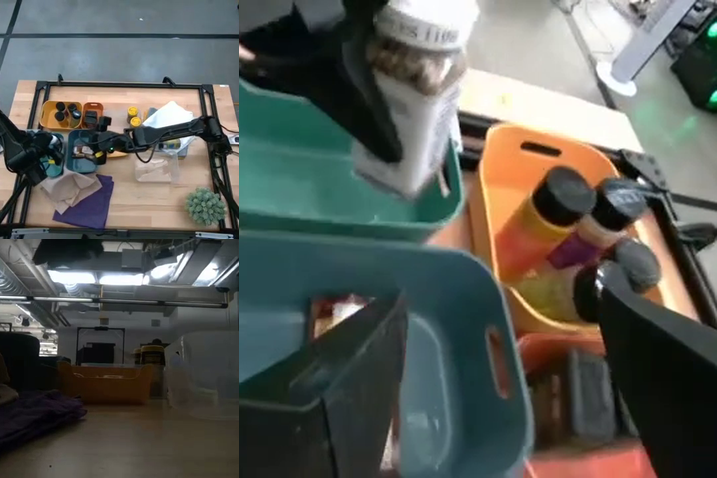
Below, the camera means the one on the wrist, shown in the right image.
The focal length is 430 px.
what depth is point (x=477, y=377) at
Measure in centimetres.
30.5
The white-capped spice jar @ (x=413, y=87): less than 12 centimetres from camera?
no
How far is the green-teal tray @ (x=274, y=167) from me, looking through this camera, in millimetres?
370
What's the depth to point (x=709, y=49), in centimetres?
319.5
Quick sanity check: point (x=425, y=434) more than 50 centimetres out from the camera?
no
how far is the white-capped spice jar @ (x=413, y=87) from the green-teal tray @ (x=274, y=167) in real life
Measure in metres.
0.227
